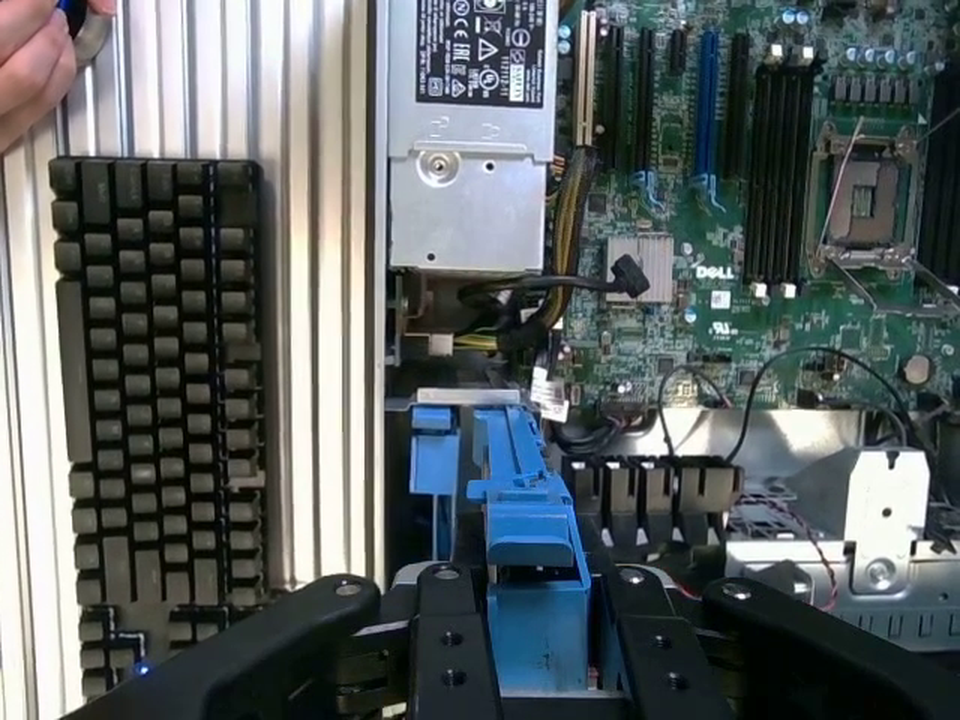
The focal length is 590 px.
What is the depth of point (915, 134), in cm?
39.6
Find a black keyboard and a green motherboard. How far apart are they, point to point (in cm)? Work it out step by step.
Black keyboard: pixel (158, 246), depth ≈ 35.7 cm
Green motherboard: pixel (777, 191), depth ≈ 39.3 cm
Difference in the image plane ≈ 39.9 cm
Depth difference = 39.3 − 35.7 = 3.6 cm
Distance = √(difference in the image plane² + depth difference²) = √(39.9² + 3.6²) = 40.1 cm
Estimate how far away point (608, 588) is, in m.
0.106
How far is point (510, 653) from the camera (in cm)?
11.4
